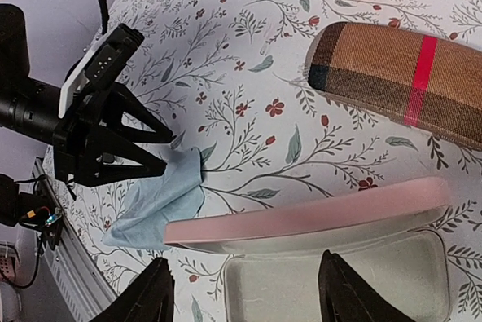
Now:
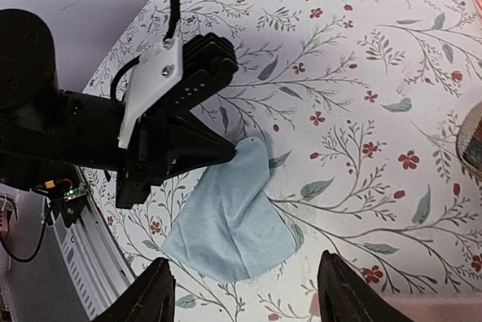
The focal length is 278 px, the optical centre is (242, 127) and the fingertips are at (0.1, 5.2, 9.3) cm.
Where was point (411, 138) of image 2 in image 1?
[275, 88]
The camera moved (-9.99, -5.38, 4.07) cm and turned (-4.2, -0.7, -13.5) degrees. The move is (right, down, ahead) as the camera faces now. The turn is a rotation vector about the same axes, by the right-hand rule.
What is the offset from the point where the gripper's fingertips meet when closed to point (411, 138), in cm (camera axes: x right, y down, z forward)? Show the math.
Same point in image 1: (275, 88)
Lens distortion: too large to triangulate
Depth ≈ 20.4 cm
Right of the camera ≈ 14.2 cm
Down from the camera ≈ 0.9 cm
From the fingertips = (right, down, depth) − fingertips = (14.2, 0.9, 20.4) − (0.1, 5.2, 9.3) = (14.1, -4.3, 11.1) cm
If I closed now, would that point be between the fingertips? no
